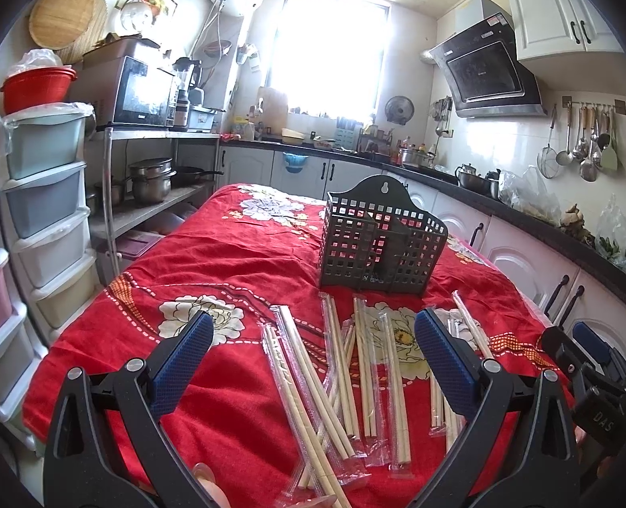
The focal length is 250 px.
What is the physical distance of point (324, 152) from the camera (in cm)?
170.8

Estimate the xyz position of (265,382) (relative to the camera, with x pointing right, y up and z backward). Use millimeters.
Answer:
(-38, -105, -180)

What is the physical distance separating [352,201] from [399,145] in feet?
6.905

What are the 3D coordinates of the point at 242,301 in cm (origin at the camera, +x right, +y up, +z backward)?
(-8.3, -5.7, -28.2)

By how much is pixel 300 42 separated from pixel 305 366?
2.752 m

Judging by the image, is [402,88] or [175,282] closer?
[175,282]

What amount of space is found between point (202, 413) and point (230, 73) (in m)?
2.315

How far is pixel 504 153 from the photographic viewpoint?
109.2cm

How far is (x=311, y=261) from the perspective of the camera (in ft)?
1.370

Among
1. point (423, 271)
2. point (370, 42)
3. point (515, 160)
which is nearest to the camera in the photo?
point (423, 271)

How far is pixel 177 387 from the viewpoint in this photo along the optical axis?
0.228 feet

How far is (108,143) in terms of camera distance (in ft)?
1.752

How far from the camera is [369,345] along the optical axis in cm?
24.9

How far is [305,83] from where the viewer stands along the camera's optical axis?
2007 mm

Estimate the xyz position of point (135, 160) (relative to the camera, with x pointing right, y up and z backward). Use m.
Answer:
(-1.075, 0.563, -1.140)

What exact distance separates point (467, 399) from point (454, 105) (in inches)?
84.21

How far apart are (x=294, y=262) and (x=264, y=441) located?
0.884ft

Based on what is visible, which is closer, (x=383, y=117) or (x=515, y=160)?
(x=515, y=160)

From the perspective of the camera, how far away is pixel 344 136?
2.150 m

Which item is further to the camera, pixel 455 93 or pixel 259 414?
pixel 455 93

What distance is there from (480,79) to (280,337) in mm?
1801

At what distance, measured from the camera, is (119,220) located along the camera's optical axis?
76.2 cm

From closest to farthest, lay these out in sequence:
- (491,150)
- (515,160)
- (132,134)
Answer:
(132,134)
(515,160)
(491,150)
